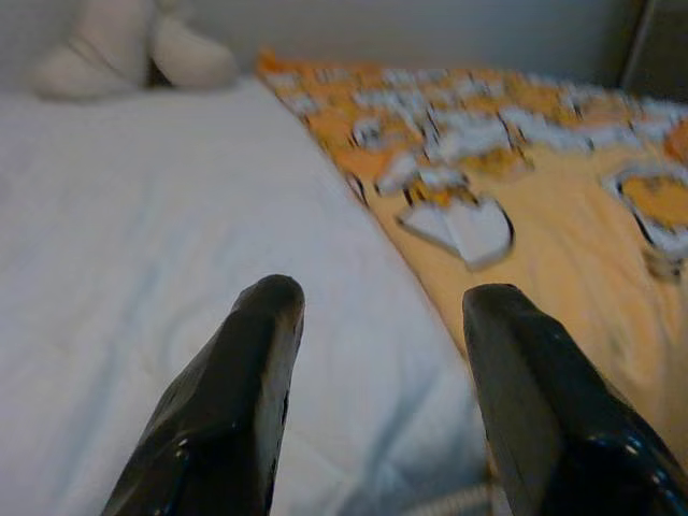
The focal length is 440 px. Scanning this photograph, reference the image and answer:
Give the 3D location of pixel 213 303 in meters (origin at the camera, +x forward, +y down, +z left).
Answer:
(0.375, 0.038, 0.115)

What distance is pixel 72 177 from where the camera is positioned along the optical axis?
0.616 meters

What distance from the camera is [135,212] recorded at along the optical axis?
1.716ft

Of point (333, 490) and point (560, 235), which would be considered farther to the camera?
point (560, 235)

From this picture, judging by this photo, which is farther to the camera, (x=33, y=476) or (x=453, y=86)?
(x=453, y=86)

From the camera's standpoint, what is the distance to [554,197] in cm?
52.2

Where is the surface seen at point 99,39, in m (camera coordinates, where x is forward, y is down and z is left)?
(1.010, -0.514, 0.578)

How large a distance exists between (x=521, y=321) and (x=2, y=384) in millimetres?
359

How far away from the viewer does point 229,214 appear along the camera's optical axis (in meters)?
0.516

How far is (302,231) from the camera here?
18.92 inches

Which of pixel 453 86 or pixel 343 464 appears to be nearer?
pixel 343 464

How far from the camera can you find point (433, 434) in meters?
0.314

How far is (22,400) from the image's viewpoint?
0.294m

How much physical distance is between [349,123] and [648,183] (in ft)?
1.573

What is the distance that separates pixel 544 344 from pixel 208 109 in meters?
0.972

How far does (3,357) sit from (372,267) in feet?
0.994

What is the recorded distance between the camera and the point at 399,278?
1.343 feet

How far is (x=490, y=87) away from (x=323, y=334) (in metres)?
0.953

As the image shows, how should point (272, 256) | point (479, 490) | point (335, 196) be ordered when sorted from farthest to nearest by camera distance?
point (335, 196)
point (272, 256)
point (479, 490)

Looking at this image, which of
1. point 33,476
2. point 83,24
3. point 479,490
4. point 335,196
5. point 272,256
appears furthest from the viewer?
point 83,24

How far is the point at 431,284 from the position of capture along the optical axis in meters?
0.395

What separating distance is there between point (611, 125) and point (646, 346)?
0.584 meters

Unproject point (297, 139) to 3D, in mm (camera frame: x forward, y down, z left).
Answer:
(753, -207, 87)
